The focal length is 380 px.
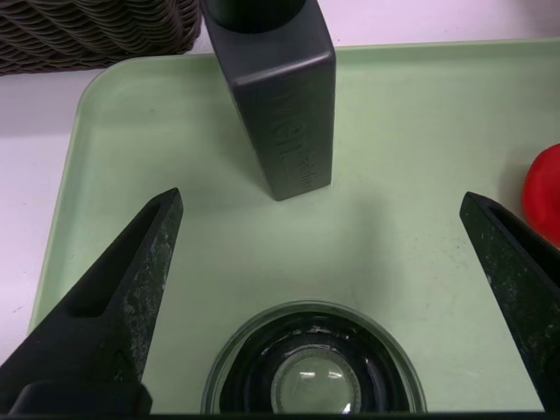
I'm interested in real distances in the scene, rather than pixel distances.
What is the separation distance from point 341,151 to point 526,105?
110mm

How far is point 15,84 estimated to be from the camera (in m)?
0.259

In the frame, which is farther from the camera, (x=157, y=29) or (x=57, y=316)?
(x=157, y=29)

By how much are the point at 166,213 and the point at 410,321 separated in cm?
13.1

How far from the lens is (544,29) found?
0.748 feet

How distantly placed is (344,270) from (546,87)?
16.1 centimetres

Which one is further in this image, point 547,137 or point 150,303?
point 547,137

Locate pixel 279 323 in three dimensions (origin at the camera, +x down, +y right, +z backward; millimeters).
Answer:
(44, 0, -145)

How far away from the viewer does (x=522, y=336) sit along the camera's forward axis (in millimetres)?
89

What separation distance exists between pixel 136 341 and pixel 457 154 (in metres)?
0.188

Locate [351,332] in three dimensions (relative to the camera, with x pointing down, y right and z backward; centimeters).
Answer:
(4.8, 2.8, -14.8)

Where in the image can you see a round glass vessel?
(317, 362)

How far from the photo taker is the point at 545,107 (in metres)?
0.209

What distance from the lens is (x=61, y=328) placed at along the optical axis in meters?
0.071

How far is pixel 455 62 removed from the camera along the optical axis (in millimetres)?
224

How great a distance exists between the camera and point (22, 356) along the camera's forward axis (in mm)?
66

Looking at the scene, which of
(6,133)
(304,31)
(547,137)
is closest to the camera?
(304,31)

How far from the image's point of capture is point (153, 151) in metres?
0.228
